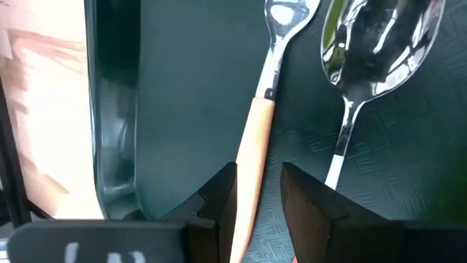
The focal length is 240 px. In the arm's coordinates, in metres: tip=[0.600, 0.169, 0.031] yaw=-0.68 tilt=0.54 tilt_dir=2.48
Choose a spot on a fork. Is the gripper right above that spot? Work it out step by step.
Fork: pixel (251, 149)
Going straight down, the gripper lands at: (265, 163)
Gap right in the picture ≈ -0.007 m
Gap up in the picture ≈ 0.007 m
Picture right, in the arm's axes = (cos(yaw), sin(yaw)) = (cos(-0.68), sin(-0.68)) = (0.778, -0.629)
Picture up, in the arm's axes = (-sin(yaw), cos(yaw)) = (0.629, 0.778)
Move = gap right · picture right + gap up · picture up = -0.007 · (0.778, -0.629) + 0.007 · (0.629, 0.778) = (-0.001, 0.010) m
Target = tip + move = (0.600, 0.169) + (-0.001, 0.010) = (0.599, 0.179) m
Distance to move = √((-0.001)² + 0.010²) = 0.010 m
Lined up (within 0.02 m)? 0.010 < 0.02, so yes
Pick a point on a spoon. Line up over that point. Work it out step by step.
Spoon: pixel (376, 36)
Going straight down, the gripper lands at: (265, 163)
Gap right in the picture ≈ 0.037 m
Gap up in the picture ≈ 0.059 m
Picture right, in the arm's axes = (cos(yaw), sin(yaw)) = (cos(-0.68), sin(-0.68)) = (0.778, -0.629)
Picture up, in the arm's axes = (-sin(yaw), cos(yaw)) = (0.629, 0.778)
Move = gap right · picture right + gap up · picture up = 0.037 · (0.778, -0.629) + 0.059 · (0.629, 0.778) = (0.066, 0.023) m
Target = tip + move = (0.600, 0.169) + (0.066, 0.023) = (0.666, 0.192) m
Distance to move = √(0.066² + 0.023²) = 0.070 m
Lined up to begin with (within 0.02 m)? 0.070 ≥ 0.02, so no
